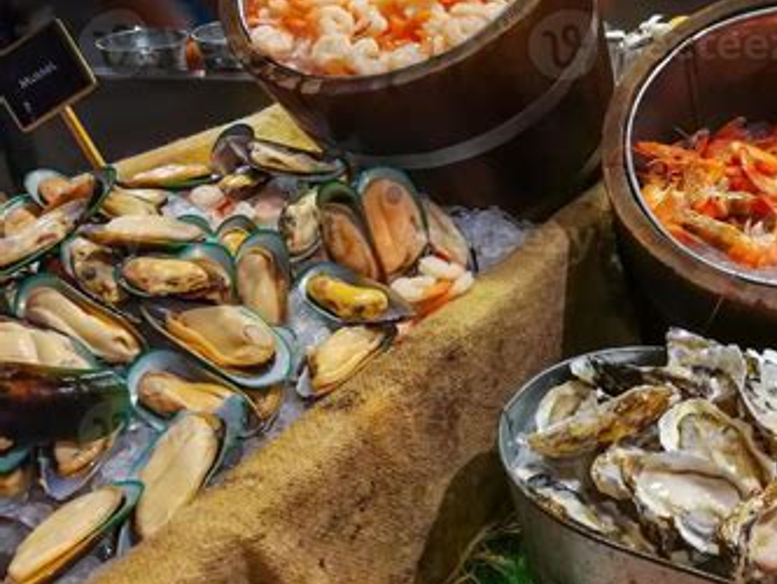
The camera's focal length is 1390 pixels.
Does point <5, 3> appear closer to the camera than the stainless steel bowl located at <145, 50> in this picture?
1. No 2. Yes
1
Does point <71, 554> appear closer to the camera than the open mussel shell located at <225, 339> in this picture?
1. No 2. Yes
2
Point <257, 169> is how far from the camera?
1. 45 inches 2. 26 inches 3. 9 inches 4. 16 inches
1
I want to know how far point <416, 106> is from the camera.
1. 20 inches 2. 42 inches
2
